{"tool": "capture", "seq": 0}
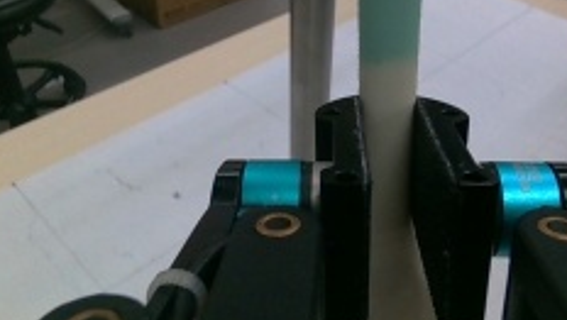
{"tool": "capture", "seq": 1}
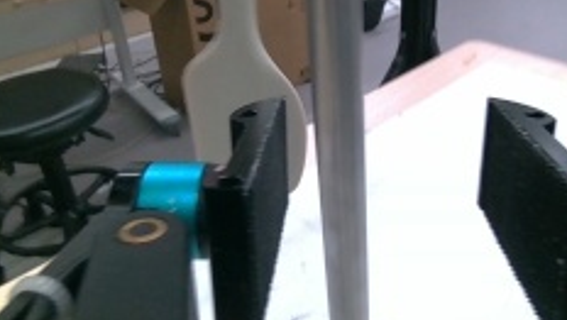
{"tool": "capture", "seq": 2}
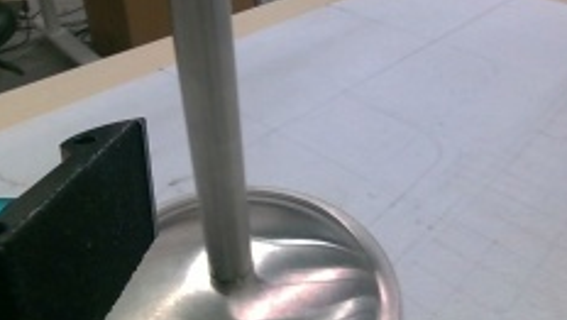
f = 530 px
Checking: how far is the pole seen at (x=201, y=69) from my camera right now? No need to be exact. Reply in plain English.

The depth is 176 millimetres.

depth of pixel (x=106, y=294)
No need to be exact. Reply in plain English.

82 millimetres.

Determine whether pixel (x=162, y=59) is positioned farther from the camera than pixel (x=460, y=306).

yes

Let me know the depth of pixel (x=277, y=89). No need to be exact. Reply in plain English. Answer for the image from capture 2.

Maybe 404 millimetres.

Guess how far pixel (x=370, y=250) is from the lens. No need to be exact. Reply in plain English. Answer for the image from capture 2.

It's about 263 millimetres away.

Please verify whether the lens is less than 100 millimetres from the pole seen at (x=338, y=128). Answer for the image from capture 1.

no

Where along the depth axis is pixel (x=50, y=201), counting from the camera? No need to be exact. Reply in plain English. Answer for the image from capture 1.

Its depth is about 1443 millimetres.

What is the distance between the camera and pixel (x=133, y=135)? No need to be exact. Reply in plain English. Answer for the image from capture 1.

About 1888 millimetres.

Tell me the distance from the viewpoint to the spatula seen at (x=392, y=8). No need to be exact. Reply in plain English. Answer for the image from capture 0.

I'd say 85 millimetres.

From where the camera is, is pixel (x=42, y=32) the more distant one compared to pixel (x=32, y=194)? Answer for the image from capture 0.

yes

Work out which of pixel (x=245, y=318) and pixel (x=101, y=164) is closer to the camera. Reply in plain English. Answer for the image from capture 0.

Going with pixel (x=245, y=318).

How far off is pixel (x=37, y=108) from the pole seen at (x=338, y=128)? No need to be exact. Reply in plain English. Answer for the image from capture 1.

Approximately 1112 millimetres.

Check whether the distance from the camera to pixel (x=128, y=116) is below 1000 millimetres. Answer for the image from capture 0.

yes

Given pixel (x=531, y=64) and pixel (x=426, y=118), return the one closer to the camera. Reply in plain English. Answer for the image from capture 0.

I'd say pixel (x=426, y=118).

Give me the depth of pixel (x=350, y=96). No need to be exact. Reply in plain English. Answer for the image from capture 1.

Close to 190 millimetres.

